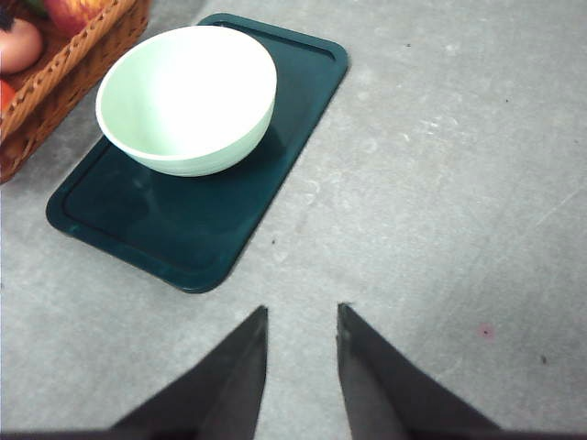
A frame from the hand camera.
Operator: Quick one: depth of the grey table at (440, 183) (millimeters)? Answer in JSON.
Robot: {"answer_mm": 329}
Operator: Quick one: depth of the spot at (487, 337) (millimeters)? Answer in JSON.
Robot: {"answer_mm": 273}
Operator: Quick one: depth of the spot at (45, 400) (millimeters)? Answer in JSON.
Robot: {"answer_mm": 270}
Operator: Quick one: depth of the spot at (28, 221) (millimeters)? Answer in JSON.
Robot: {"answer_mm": 335}
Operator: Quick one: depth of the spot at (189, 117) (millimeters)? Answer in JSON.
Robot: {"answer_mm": 359}
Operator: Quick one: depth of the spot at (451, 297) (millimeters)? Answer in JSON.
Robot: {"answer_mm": 286}
